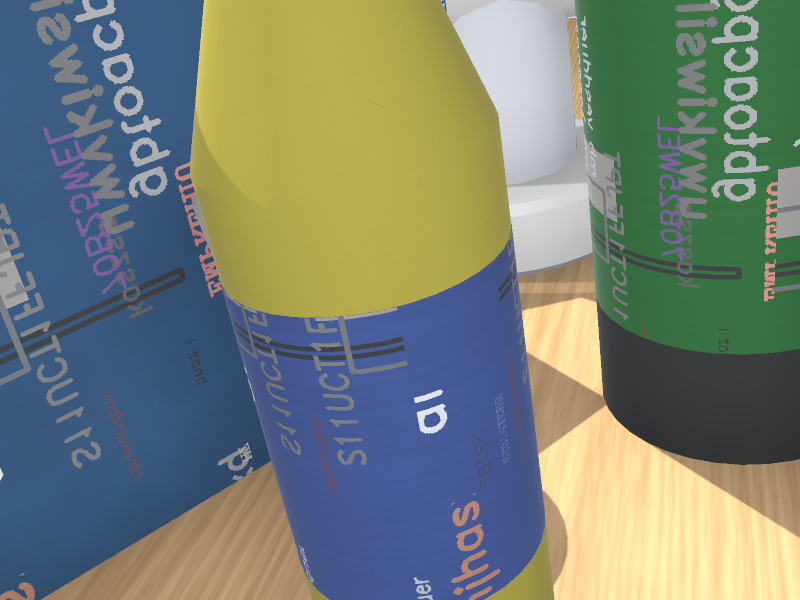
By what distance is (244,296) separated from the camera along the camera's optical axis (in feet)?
0.559

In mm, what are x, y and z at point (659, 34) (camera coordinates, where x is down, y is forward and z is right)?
(-66, 230, 65)

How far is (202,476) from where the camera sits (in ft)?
0.997

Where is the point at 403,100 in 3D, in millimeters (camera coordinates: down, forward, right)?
(-33, 152, 1)

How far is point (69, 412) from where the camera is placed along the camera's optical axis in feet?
0.878

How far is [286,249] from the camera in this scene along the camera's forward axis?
0.518 feet

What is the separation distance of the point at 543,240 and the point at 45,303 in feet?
0.722

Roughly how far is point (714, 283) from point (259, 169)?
0.151 metres

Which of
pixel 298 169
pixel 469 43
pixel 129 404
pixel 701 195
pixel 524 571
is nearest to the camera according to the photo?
pixel 298 169

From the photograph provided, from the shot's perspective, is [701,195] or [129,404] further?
[129,404]

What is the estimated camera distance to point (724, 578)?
9.59 inches

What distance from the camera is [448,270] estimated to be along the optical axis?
6.43 inches

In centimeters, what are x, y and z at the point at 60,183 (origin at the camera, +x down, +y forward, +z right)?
(-3.1, 24.8, -9.2)

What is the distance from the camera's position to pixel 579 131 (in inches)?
18.34

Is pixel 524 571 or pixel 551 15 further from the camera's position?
pixel 551 15

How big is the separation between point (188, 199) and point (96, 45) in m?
0.051

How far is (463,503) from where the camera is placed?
18.5 cm

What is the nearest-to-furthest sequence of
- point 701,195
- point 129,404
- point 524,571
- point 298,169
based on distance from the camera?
point 298,169 → point 524,571 → point 701,195 → point 129,404

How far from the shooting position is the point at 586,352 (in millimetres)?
350

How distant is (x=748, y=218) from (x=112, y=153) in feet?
0.568

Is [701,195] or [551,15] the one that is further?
[551,15]

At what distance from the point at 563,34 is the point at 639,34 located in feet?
0.589

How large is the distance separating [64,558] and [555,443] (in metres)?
0.159
